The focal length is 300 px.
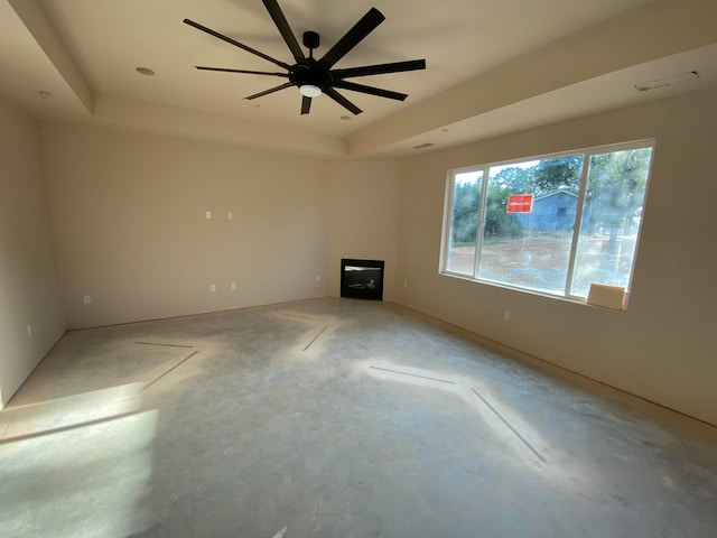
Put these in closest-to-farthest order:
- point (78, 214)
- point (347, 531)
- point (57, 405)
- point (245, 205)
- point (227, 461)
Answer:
point (347, 531), point (227, 461), point (57, 405), point (78, 214), point (245, 205)

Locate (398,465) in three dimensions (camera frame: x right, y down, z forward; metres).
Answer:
(0.26, 1.26, 1.95)

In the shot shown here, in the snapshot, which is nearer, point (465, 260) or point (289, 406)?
point (289, 406)

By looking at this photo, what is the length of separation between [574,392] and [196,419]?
3.31 metres

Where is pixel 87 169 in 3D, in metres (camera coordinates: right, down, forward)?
(-3.53, -1.30, 3.96)

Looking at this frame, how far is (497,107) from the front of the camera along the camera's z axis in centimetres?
284

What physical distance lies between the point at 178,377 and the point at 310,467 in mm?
1801

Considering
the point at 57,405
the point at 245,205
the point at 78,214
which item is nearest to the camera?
the point at 57,405

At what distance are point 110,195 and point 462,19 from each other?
4633mm

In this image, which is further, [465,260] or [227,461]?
[465,260]

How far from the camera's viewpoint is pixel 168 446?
2064 mm

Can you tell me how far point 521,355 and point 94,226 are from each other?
226 inches

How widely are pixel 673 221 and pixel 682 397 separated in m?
1.50

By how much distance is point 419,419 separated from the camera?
241cm

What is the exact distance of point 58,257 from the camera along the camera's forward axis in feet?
12.9

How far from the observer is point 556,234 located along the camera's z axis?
3.49m

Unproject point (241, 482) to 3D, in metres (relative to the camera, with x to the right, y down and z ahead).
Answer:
(-0.69, 1.27, 1.80)

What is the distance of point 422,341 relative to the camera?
156 inches

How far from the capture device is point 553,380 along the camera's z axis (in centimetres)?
306

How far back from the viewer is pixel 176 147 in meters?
4.46

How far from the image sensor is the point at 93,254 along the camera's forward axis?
4125 mm

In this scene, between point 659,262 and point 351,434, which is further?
point 659,262

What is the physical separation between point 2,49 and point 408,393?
13.0 feet
